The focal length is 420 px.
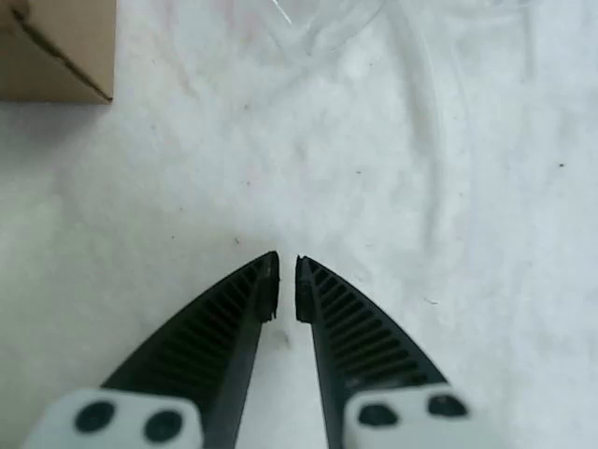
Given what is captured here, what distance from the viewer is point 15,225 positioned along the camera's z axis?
0.165 m

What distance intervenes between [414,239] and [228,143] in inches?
3.64

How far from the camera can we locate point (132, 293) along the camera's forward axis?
0.167m

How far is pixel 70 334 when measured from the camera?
0.164 meters

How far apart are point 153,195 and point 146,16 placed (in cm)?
7.6

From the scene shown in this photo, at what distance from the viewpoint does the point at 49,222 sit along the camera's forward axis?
0.167 meters

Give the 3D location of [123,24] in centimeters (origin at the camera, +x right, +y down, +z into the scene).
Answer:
(-7.7, -8.4, 17.8)

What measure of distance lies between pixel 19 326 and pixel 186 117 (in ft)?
0.344

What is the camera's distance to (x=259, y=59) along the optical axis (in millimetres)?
185

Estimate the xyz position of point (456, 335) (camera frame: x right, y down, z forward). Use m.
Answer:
(0.067, 0.050, 0.191)

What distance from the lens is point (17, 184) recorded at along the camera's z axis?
16.7 cm

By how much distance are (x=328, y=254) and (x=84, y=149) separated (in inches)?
4.26

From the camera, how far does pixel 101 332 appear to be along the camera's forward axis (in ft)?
0.540

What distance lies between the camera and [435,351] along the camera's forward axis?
191mm

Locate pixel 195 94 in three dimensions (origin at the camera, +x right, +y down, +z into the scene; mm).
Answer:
(-48, -56, 181)

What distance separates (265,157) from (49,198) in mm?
87

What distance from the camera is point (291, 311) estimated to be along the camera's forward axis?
0.179 m

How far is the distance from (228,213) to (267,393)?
0.077m
